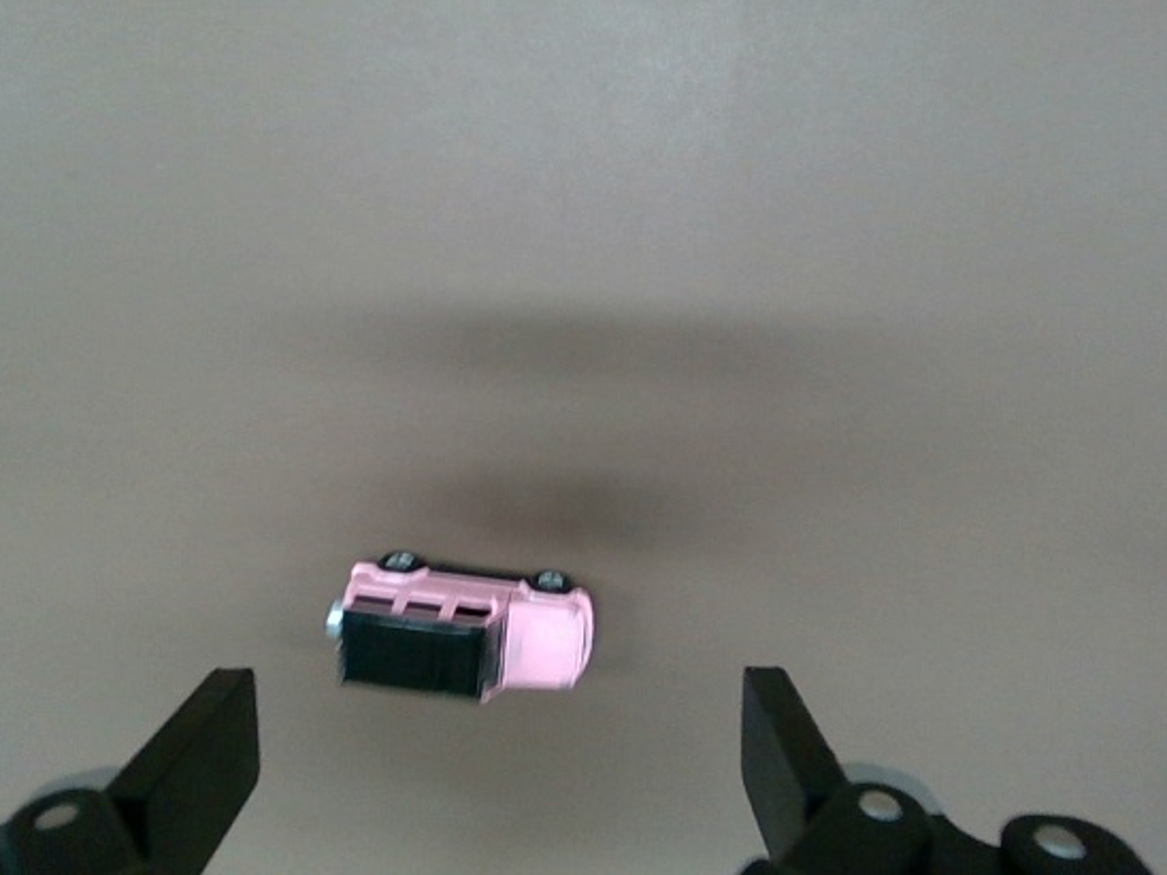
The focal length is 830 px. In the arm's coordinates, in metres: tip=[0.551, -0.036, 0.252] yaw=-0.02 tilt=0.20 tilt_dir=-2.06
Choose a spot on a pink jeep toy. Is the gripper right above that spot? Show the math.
Pink jeep toy: pixel (441, 629)
Going straight down, the gripper lands at: (578, 364)
Error right in the image ≈ -0.064 m
Error up in the image ≈ -0.116 m
Image right, in the arm's axes = (cos(yaw), sin(yaw)) = (cos(-0.02), sin(-0.02)) = (1.000, -0.020)
Image up, in the arm's axes = (-sin(yaw), cos(yaw)) = (0.020, 1.000)
Move = error right · image right + error up · image up = -0.064 · (1.000, -0.020) + (-0.116) · (0.020, 1.000) = (-0.066, -0.115) m
New position = tip + move = (0.551, -0.036) + (-0.066, -0.115) = (0.485, -0.151) m
Distance to move = √((-0.066)² + (-0.115)²) = 0.133 m
Lined up (within 0.02 m)? 0.133 ≥ 0.02, so no
